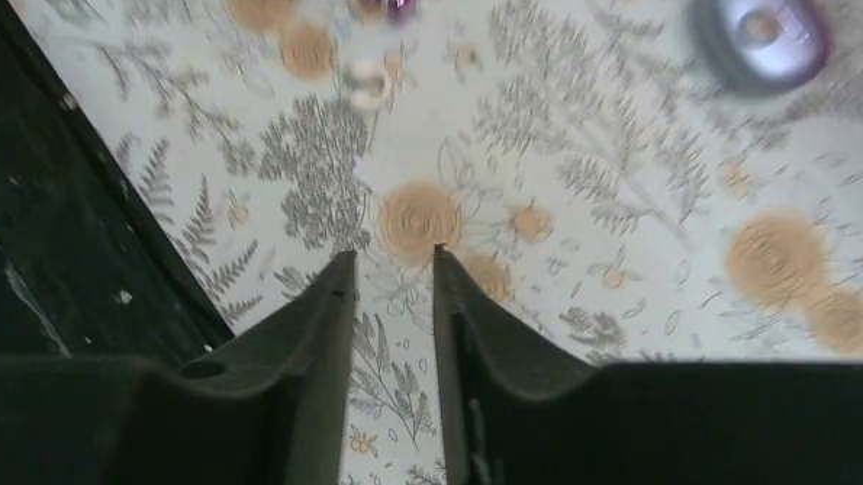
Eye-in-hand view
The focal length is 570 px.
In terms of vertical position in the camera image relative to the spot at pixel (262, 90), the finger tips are further down.
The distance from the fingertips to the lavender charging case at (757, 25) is 0.216 meters.
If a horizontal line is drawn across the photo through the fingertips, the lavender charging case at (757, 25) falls above it.
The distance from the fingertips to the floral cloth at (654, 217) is 0.180 meters.
